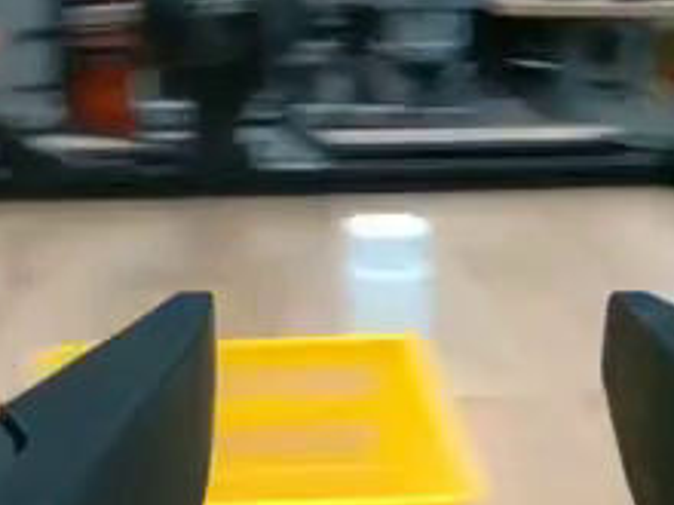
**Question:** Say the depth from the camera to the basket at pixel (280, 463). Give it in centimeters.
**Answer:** Roughly 41.0 cm from the viewpoint.

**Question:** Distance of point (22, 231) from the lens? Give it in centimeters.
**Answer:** Close to 67.3 cm.

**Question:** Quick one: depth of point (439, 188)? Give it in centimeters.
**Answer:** Roughly 77.4 cm from the viewpoint.

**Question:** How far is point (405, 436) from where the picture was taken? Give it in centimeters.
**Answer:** Roughly 39.6 cm from the viewpoint.

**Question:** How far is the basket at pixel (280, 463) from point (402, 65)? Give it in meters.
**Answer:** Estimated: 2.080 m.

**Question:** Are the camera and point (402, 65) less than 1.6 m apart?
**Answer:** nope

